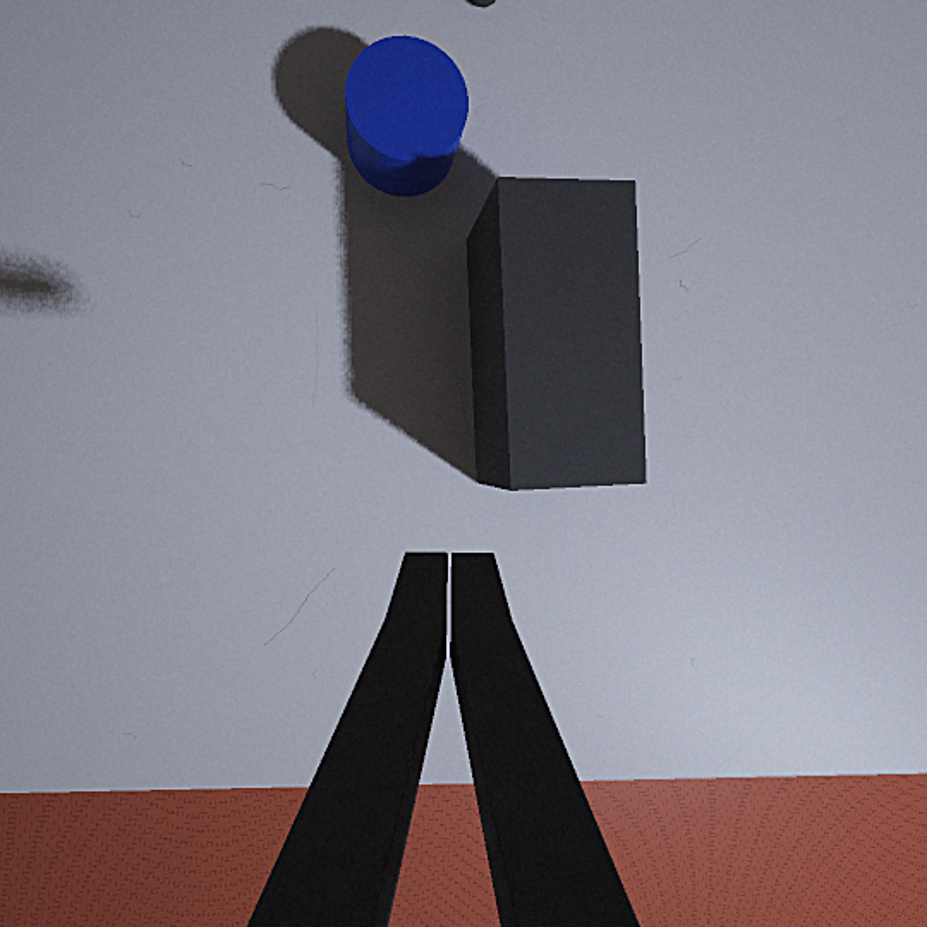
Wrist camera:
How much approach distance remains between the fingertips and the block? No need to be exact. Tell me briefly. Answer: 10 cm forward.
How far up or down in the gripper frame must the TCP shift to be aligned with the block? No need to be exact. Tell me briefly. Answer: About 2 cm up.
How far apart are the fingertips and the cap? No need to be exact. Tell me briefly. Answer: About 18 cm.
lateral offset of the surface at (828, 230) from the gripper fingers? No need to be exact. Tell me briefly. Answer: For the surface at (828, 230): 18 cm right.
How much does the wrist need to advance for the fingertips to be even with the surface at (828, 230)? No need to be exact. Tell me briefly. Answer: 21 cm more.
